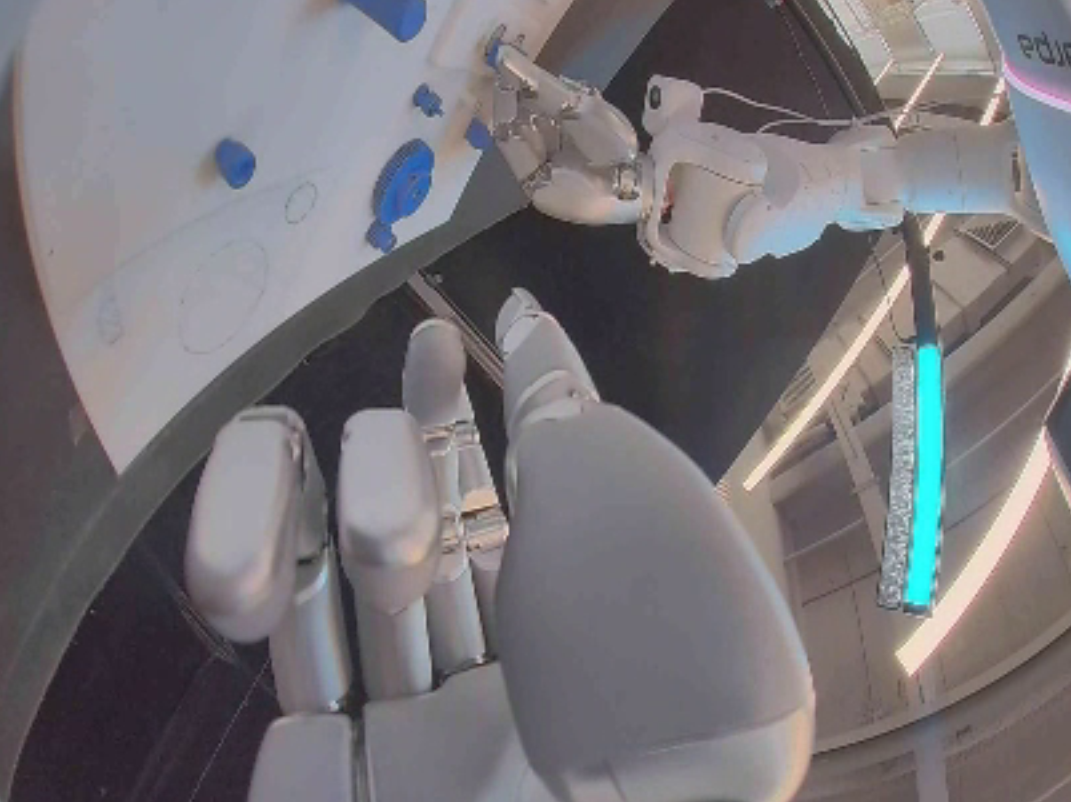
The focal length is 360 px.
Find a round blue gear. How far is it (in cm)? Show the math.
Location: (403, 179)
Edges: (383, 223), (424, 142)
Size in the image = sqrt((424 - 383)^2 + (223 - 142)^2) = 91 px
Actual size: about 6.2 cm
Distance from the camera = focal length * actual size / size in the image = 360 * 6.2 / 91 = 24.5 cm
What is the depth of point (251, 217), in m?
0.138
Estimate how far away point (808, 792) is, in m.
1.165
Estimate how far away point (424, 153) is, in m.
0.246
